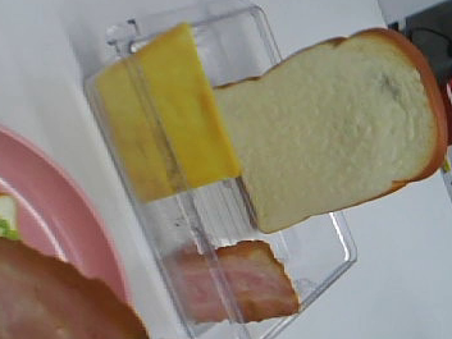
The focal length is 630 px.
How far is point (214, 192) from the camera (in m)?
0.422
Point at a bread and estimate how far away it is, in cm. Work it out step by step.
Position in the image: (341, 124)
Edges: (311, 46), (362, 201)
Size in pixels = √((362 - 311)² + (201 - 46)²) = 163 px
Actual size ≈ 9.9 cm
Depth = focal length · actual size / size in pixels = 630 · 9.9 / 163 = 38.3 cm
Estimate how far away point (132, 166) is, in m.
0.365
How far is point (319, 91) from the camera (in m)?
0.385
